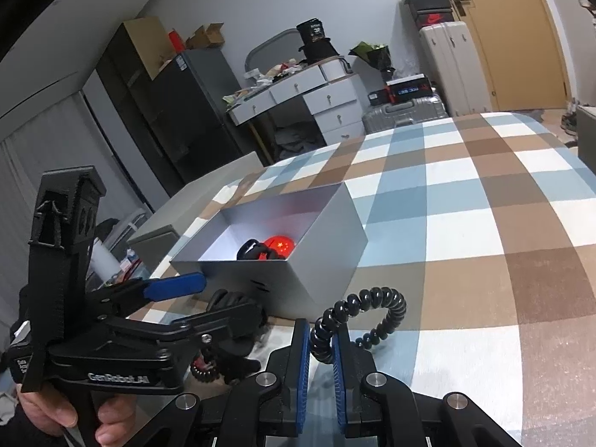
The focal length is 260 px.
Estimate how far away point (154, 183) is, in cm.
251.8
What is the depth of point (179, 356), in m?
0.108
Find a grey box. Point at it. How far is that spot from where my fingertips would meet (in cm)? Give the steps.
Where the fingertips would meet: at (323, 331), depth ≈ 12.9 cm
Grey box: at (300, 285), depth ≈ 16.9 cm
Forward = object depth − fingertip depth = 16.9 − 12.9 = 4.0 cm
Right of the fingertips ≈ -1.4 cm
Down from the fingertips ≈ -2.0 cm
Distance = √(forward² + right² + down²) = √(4.0² + (-1.4)² + (-2.0)²) = 4.7 cm
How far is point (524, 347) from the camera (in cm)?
10.9
